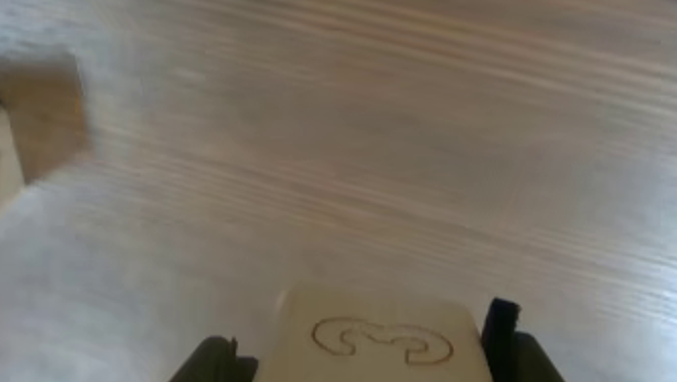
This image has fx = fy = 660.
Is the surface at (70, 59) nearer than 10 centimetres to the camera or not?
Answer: No.
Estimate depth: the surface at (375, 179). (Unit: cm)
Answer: 17.5
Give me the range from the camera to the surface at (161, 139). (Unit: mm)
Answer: 185
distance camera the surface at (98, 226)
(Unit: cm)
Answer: 21.1
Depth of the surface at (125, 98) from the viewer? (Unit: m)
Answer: 0.181
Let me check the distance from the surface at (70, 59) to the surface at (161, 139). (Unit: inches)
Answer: 1.3
